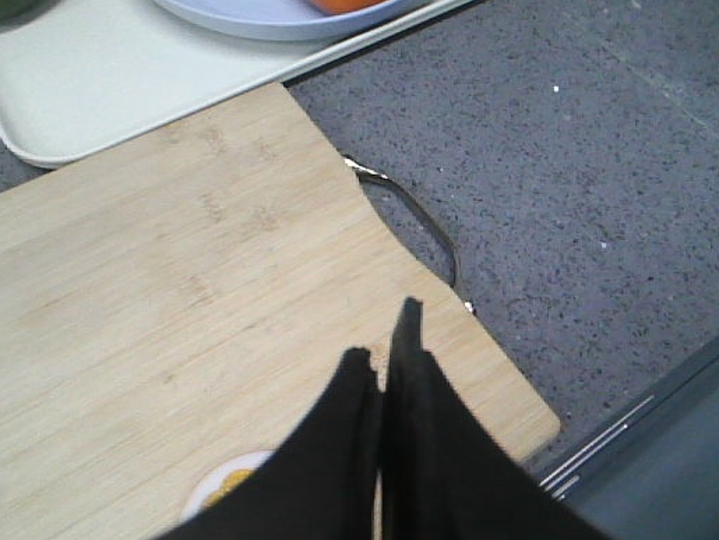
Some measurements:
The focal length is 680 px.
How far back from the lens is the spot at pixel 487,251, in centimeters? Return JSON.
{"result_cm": 33.9}
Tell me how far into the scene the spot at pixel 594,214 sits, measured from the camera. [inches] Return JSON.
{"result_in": 13.8}
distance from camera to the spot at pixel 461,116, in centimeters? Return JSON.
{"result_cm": 38.9}
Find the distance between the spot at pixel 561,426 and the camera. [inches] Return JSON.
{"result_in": 11.4}
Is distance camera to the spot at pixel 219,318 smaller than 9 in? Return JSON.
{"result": false}
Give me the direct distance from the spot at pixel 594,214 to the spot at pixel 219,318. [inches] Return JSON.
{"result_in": 7.7}
